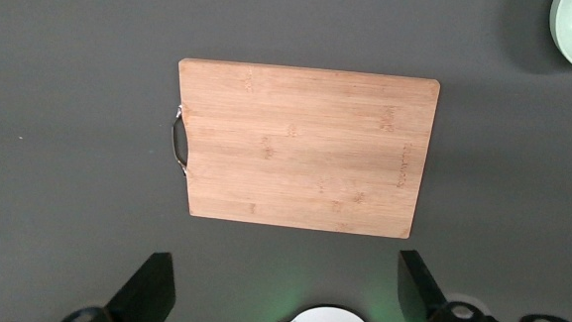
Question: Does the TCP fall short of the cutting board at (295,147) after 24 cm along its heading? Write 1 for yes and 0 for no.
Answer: 1

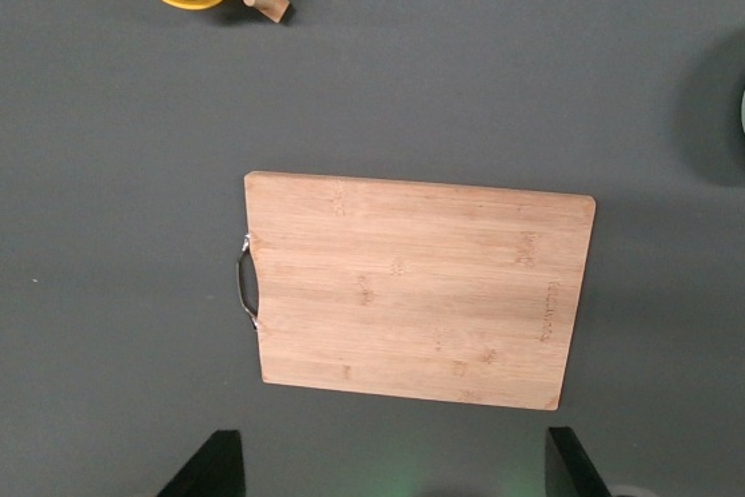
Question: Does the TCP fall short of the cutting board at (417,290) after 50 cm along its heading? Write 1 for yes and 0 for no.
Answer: 0

